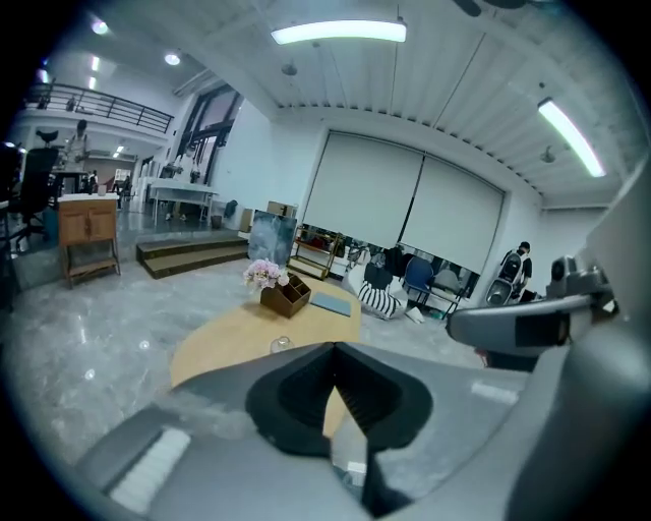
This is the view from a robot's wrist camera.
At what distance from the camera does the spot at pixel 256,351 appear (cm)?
40.2 centimeters
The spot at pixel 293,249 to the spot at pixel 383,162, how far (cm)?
204.3 centimeters
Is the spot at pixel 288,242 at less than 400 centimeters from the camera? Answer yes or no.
yes
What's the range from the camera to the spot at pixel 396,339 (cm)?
135.5 centimeters
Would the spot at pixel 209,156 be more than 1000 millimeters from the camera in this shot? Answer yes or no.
yes
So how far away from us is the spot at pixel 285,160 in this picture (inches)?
88.9 inches
